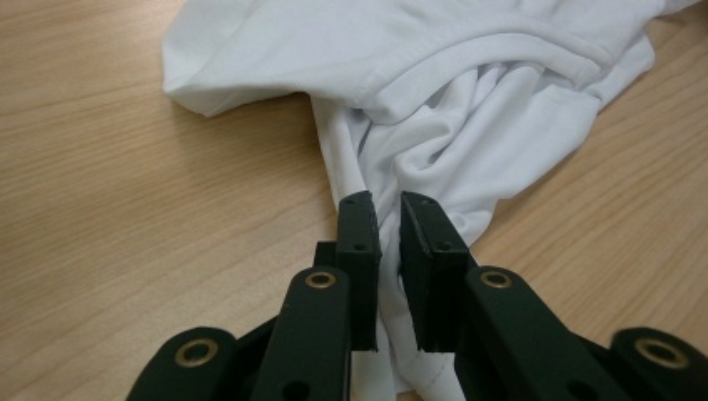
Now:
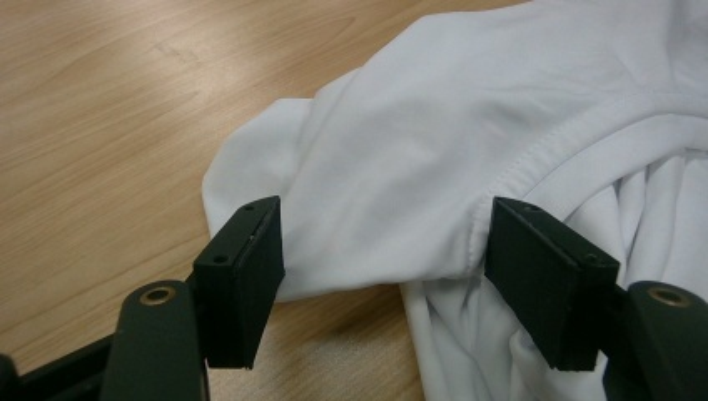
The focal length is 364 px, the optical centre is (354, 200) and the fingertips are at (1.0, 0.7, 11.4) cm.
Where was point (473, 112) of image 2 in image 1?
[385, 4]
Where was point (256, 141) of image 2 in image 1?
[209, 8]
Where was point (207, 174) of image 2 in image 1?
[167, 36]
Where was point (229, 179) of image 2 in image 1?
[186, 38]
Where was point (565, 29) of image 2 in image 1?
out of view
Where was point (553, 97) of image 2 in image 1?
[449, 3]
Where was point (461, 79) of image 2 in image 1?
out of view
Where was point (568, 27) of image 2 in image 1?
out of view
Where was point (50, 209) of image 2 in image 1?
[23, 40]
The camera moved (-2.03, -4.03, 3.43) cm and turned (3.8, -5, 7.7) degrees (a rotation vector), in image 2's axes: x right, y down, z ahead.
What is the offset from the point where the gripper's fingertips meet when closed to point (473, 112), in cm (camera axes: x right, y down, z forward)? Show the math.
In image 1: (385, 4)
Lens distortion: small
With the camera's turn undone = (385, 4) rotated by (-3.8, 5, -7.7) degrees = (391, 28)
Disparity in y = 28 - 112 = -84 px
Pixels from centre = 28 - 200 = -172 px
Depth = (focal length * move down - pixels from centre * move ahead) / disparity = (364 * (-4.03) - (-172) * 3.43) / (-84) = (-1466.92 - (-589.96)) / (-84) = -876.96 / (-84) = 10.4 cm
Right of the camera = (x - centre x) * depth / focal length = (473 - 354) * 10.4 / 364 = 3.4 cm
Down from the camera = (y - centre y) * depth / focal length = (112 - 200) * 10.4 / 364 = -2.5 cm
From the fingertips = (right, down, depth) - fingertips = (3.4, -2.5, 10.4) - (1.0, 0.7, 11.4) = (2.4, -3.2, -1.0) cm
Between the fingers? no
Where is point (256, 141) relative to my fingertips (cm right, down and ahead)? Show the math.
In image 1: (209, 8)
Lens distortion: small
With the camera's turn undone = (209, 8) rotated by (-3.8, 5, -7.7) degrees = (227, 61)
Disparity in y = 61 - 141 = -80 px
Pixels from centre = 61 - 200 = -139 px
Depth = (focal length * move down - pixels from centre * move ahead) / disparity = (364 * (-4.03) - (-139) * 3.43) / (-80) = (-1466.92 - (-476.77)) / (-80) = -990.15 / (-80) = 12.4 cm
Right of the camera = (x - centre x) * depth / focal length = (256 - 354) * 12.4 / 364 = -3.3 cm
Down from the camera = (y - centre y) * depth / focal length = (141 - 200) * 12.4 / 364 = -2.0 cm
From the fingertips = (right, down, depth) - fingertips = (-3.3, -2.0, 12.4) - (1.0, 0.7, 11.4) = (-4.3, -2.7, 1.0) cm
Between the fingers? no
